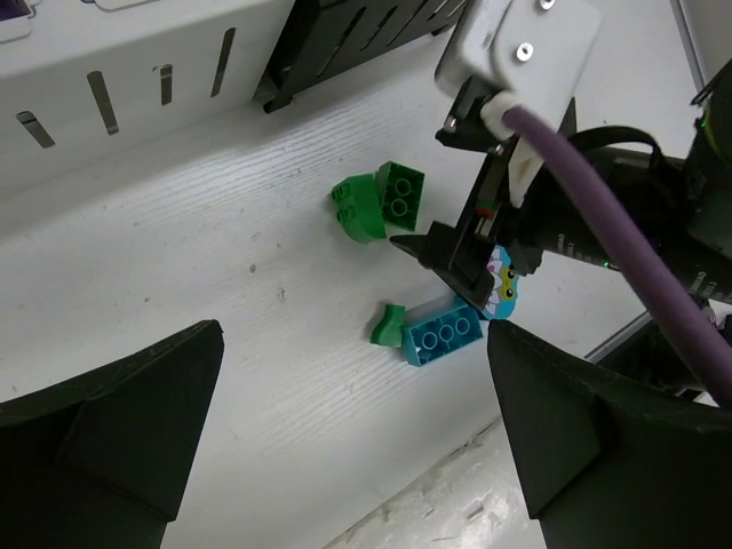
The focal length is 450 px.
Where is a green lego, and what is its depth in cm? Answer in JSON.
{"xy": [359, 217], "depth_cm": 31.4}
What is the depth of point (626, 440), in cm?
7.1
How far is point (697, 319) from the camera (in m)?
0.08
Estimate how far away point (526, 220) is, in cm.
21.3
